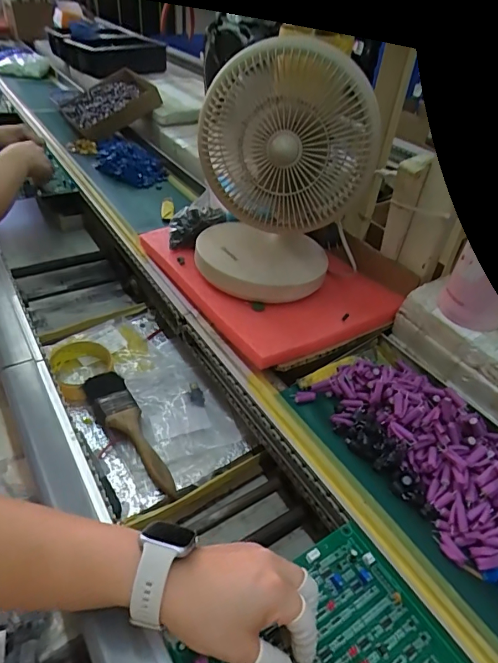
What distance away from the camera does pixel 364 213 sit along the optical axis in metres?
0.849

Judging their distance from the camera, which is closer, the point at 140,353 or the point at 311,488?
the point at 311,488

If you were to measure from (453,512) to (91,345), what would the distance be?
506 millimetres

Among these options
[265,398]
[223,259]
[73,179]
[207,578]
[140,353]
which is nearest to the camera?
[207,578]

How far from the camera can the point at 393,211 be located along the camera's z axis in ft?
2.012

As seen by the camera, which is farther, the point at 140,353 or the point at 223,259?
the point at 140,353

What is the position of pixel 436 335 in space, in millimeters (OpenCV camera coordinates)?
(242, 5, 568)

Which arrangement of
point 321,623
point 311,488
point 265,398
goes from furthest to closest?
point 265,398 → point 311,488 → point 321,623

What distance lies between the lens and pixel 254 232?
2.150ft

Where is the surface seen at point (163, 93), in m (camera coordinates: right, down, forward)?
(-0.252, -0.703, 1.295)

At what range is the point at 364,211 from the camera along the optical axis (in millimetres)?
844

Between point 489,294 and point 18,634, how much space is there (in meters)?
0.649

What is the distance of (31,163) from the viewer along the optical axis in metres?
0.786

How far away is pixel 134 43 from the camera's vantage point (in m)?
1.292

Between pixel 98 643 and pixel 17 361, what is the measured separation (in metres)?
0.323

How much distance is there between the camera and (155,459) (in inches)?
20.51

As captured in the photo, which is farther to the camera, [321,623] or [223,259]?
[223,259]

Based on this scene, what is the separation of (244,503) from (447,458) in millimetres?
223

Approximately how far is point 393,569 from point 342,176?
0.443m

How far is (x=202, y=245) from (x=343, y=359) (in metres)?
0.263

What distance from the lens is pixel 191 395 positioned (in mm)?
616

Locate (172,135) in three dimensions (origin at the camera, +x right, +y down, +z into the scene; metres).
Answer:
(-0.189, -0.487, 1.093)

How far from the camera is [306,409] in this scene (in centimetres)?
49.9
